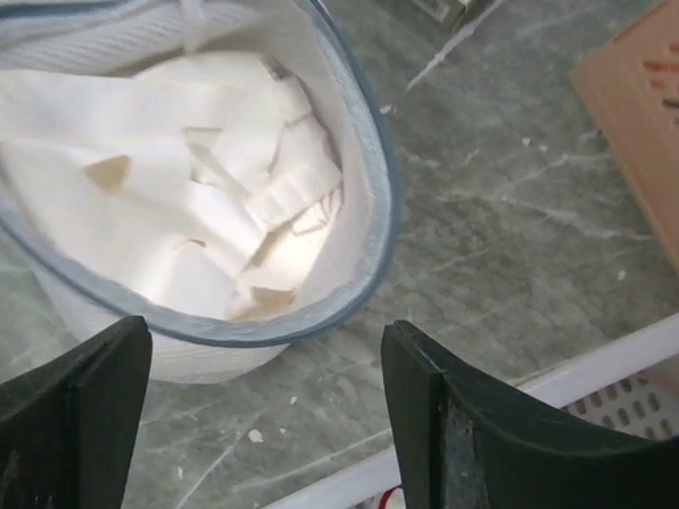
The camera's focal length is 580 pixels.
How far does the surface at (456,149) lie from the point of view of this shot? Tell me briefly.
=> The surface at (456,149) sits 0.336 m from the camera.
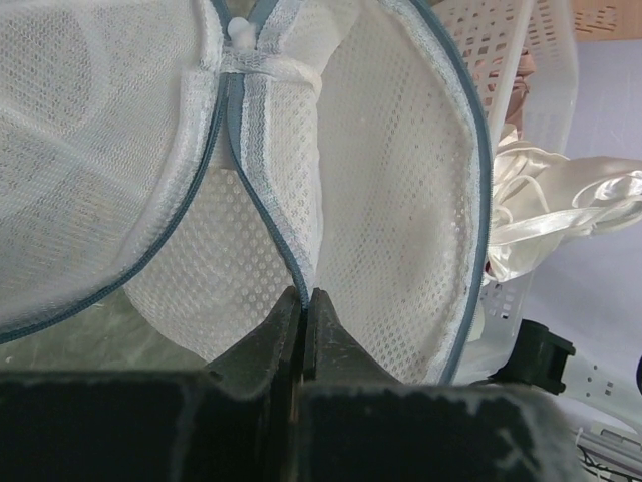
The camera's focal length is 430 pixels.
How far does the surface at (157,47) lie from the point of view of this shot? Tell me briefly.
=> The surface at (157,47) sits 0.159 m from the camera.
